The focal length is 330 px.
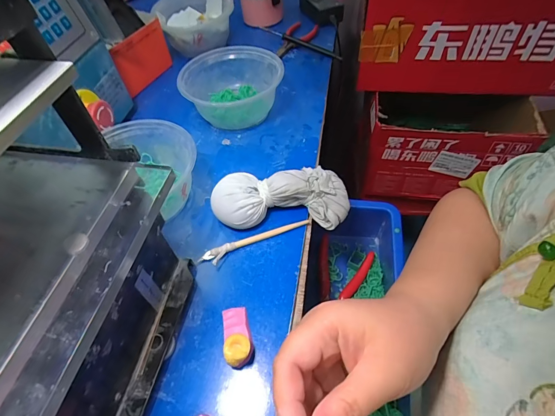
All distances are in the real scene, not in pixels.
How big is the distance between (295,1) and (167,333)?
635mm

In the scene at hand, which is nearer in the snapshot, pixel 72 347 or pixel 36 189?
pixel 72 347

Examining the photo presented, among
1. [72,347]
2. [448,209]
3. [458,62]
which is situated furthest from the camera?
[458,62]

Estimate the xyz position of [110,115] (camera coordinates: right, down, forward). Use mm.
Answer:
(-198, -110, 389)

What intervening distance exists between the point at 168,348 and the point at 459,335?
219 millimetres

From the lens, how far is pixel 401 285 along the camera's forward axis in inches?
9.45

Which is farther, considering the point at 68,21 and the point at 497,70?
the point at 497,70

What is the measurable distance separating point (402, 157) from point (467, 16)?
236 mm

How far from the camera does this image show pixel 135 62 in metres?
0.478

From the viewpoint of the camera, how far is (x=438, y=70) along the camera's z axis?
1.874ft

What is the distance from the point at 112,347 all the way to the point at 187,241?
5.25 inches

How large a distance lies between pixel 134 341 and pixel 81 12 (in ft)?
1.173

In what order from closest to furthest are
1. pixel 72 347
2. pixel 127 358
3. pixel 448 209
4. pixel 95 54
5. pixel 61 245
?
pixel 72 347
pixel 61 245
pixel 127 358
pixel 448 209
pixel 95 54

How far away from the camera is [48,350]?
0.131 metres

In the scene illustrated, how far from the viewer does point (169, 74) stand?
0.554 m

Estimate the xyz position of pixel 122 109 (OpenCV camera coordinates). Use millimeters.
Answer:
(-213, -135, 449)

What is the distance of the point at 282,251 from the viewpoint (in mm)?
327

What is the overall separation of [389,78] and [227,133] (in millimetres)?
340

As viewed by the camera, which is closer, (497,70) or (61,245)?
(61,245)

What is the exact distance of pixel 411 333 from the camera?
187 mm

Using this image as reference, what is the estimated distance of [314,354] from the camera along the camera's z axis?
0.176 meters

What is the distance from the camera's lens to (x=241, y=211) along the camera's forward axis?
1.061 ft

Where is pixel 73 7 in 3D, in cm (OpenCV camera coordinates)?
(-22.2, -21.9, 35.7)
